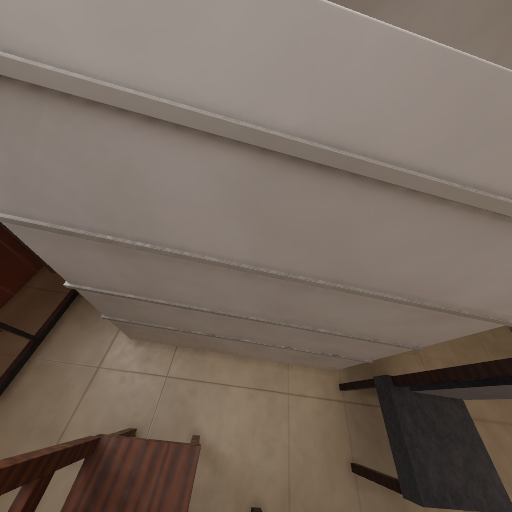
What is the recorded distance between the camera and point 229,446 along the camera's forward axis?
1.195 metres

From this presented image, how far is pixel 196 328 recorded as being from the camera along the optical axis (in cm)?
107.5

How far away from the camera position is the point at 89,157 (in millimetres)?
350

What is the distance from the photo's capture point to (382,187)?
0.340 m

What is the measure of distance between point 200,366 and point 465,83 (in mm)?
1711

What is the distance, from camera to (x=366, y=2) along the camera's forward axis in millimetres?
865

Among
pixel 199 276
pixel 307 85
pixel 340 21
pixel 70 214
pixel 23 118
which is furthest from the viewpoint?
pixel 199 276

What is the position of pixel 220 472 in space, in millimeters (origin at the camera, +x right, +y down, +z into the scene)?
(-209, 1276, 1121)

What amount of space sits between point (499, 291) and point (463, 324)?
0.255 m

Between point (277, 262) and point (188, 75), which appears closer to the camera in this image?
point (188, 75)

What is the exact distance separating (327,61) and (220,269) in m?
0.497

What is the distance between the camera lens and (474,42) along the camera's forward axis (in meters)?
0.922

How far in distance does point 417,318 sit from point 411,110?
74.8 cm

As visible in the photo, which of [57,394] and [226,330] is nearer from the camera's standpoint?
[226,330]

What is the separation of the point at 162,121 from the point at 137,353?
1.596 m

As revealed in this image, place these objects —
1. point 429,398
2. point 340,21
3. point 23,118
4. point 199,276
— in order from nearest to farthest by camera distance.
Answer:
point 340,21, point 23,118, point 199,276, point 429,398

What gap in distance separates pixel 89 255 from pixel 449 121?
88.3 centimetres

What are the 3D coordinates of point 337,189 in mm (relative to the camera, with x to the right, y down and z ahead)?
(150, -123, 351)

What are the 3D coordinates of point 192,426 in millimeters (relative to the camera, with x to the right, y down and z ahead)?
(-405, 1088, 1214)

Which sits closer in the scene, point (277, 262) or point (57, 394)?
point (277, 262)

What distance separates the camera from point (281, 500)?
3.629ft

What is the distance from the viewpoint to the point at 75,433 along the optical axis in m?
1.093

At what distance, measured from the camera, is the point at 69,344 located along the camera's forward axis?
1332 mm
